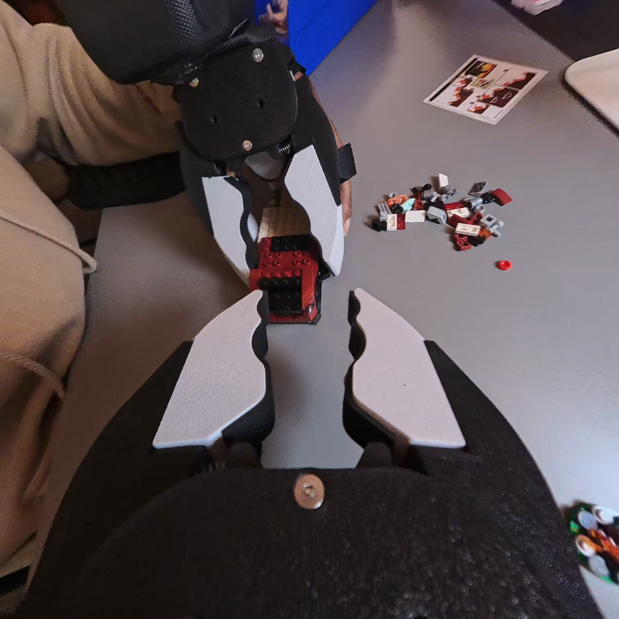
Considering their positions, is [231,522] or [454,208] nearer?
[231,522]

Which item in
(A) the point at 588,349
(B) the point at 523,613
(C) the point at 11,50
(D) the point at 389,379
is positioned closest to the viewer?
(B) the point at 523,613

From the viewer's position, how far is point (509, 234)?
0.693 ft

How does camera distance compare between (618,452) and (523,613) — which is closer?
(523,613)

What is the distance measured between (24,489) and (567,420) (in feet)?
1.286

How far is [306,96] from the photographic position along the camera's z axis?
0.150 m

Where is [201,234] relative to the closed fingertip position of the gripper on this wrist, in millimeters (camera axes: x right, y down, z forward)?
(-114, -71, 131)

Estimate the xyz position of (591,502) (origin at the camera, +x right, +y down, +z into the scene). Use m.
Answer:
(0.152, 0.104, 0.140)

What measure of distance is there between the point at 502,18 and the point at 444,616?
1.818ft

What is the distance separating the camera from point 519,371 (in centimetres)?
17.1

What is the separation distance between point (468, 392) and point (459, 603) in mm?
47

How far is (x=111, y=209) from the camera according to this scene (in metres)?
0.319

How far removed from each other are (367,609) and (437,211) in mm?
246

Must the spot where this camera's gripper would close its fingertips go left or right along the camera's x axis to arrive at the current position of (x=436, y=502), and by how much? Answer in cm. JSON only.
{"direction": "right", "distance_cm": 2.4}

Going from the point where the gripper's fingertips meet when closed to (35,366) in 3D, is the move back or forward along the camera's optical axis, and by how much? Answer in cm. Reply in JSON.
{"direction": "forward", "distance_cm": 5.4}

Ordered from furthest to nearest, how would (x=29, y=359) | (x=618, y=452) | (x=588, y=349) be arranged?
(x=29, y=359)
(x=588, y=349)
(x=618, y=452)

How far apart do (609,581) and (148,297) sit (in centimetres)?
35.9

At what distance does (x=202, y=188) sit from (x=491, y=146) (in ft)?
0.885

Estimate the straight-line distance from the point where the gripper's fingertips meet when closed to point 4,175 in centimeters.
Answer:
28.7

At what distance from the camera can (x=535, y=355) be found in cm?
17.3

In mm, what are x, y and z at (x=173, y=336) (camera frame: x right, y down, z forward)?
(-120, 24, 230)

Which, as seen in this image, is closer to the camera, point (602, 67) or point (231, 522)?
point (231, 522)

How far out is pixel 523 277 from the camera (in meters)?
0.196

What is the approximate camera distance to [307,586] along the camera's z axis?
39 mm

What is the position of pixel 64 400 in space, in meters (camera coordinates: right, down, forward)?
(-0.210, 0.078, 0.223)

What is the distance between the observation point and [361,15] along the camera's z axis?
1.273 feet

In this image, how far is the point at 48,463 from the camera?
21.3cm
